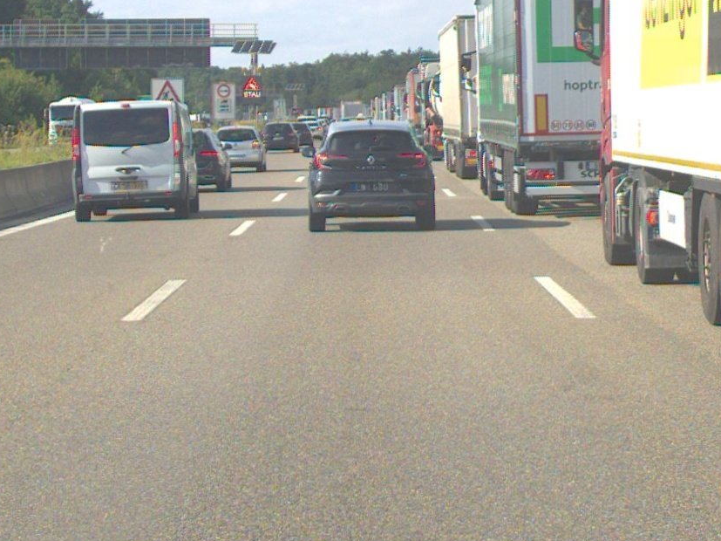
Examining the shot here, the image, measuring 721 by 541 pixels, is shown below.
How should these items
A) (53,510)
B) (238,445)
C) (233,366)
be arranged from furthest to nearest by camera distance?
(233,366) → (238,445) → (53,510)

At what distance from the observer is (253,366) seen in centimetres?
1871

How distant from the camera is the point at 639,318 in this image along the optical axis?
22885 millimetres

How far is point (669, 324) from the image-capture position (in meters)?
22.1

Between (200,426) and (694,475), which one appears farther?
(200,426)

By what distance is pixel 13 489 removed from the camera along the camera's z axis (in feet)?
41.2

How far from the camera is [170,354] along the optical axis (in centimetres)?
1959

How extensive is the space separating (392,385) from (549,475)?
437 cm

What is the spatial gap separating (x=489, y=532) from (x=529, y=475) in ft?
6.29

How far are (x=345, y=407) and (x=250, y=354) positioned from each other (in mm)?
3672

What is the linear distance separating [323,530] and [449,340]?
9.46m

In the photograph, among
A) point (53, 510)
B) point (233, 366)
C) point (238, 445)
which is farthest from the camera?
point (233, 366)

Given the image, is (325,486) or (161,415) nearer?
(325,486)

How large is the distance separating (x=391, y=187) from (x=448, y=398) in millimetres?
24338

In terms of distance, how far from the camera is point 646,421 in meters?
15.1

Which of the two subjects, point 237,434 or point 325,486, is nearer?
point 325,486

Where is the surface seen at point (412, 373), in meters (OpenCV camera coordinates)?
(0.31, 0.62, 17.99)

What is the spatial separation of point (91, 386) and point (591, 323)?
596cm

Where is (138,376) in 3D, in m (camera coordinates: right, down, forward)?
(-1.33, 0.63, 17.99)

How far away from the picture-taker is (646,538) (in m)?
11.0

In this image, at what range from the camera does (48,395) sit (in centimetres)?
1681

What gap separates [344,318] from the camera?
23.2 m

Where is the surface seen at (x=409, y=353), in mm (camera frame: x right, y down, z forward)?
(318, 538, 19406)
